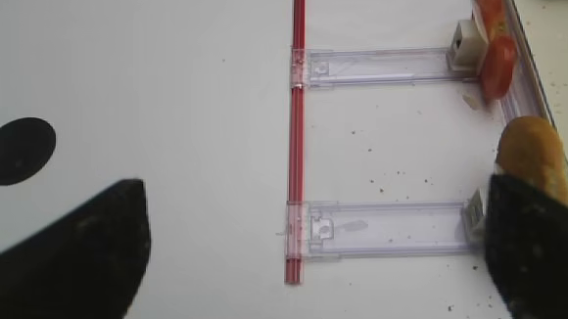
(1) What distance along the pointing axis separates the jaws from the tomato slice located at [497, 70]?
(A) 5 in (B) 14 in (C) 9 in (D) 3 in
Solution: (C)
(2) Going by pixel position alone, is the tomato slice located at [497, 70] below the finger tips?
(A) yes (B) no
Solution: (B)
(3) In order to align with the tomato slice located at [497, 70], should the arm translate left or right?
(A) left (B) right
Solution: (B)
